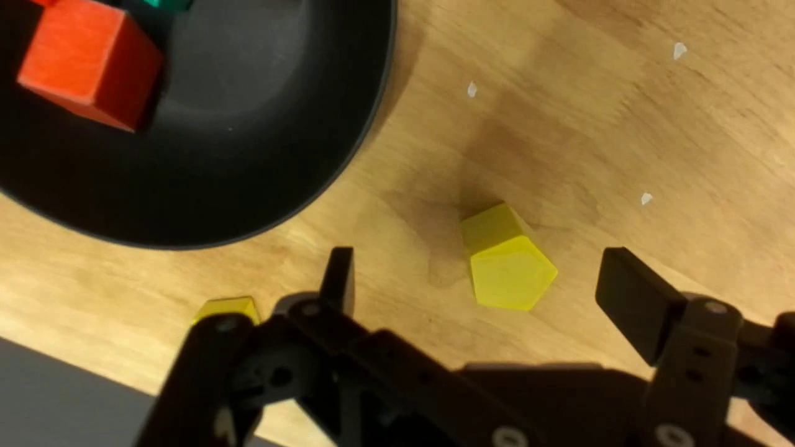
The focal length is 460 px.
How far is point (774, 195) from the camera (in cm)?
22.8
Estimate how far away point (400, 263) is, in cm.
24.7
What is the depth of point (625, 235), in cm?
23.9
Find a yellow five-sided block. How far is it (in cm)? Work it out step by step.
Position in the image: (512, 274)
Edge pixels: (470, 217), (532, 308)
Apparent span = √((532 − 470)² + (308 − 217)²) = 110 px
Actual span ≈ 5.2 cm
Depth = focal length × actual span / apparent span = 460 × 5.2 / 110 = 21.7 cm
